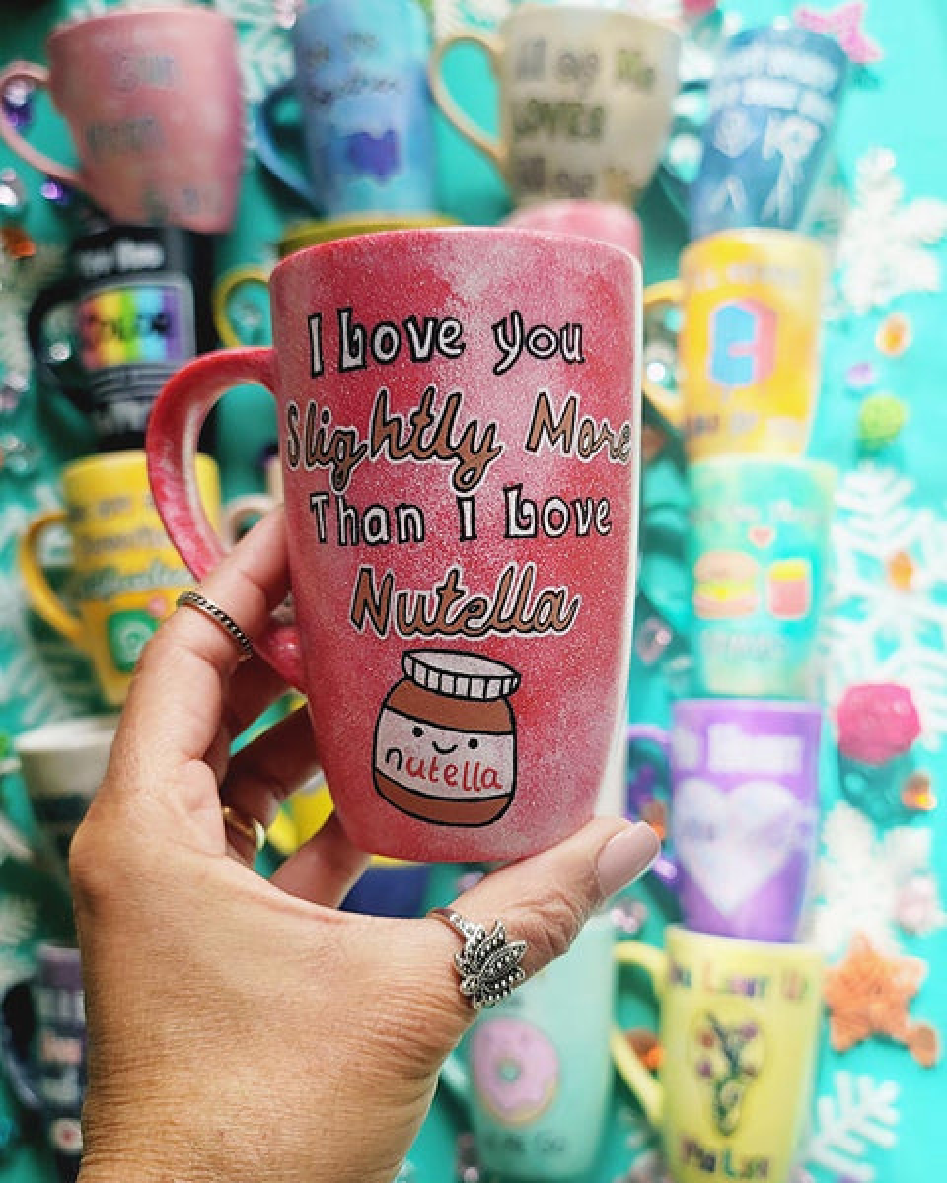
What's the yellow mug at (113, 562)'s width?
A. 174mm B. 91mm
B
What's the black mug at (123, 324)'s width?
A. 149mm B. 94mm
B
What's the purple mug at (742, 811)'s width?
A. 77mm B. 115mm C. 34mm D. 51mm
A
How long is it, the purple mug at (742, 811)?
A. 125mm B. 203mm C. 77mm D. 330mm
A
How long is the yellow mug at (113, 562) in reality?
A. 95mm B. 133mm C. 186mm D. 68mm
B
Length of the mug with heart design at (758, 572) (longest side)?
A. 124mm B. 61mm C. 87mm
A
